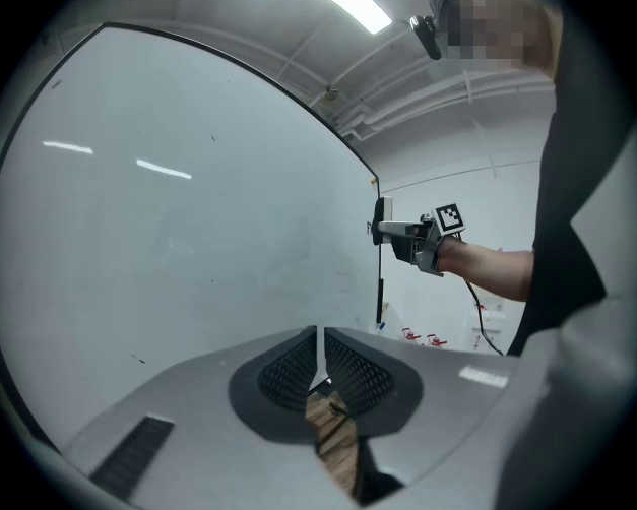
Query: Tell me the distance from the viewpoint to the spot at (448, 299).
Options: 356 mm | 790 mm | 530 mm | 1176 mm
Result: 1176 mm
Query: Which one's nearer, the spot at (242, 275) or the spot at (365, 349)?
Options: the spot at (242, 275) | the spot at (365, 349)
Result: the spot at (365, 349)
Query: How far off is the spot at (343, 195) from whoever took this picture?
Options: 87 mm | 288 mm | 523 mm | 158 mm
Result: 523 mm
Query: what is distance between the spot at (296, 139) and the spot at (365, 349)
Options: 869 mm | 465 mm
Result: 465 mm
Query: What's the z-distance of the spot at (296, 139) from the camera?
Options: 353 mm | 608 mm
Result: 353 mm
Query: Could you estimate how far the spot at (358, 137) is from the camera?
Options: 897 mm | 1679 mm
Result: 1679 mm
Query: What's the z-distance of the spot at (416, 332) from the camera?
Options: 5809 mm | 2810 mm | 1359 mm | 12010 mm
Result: 1359 mm
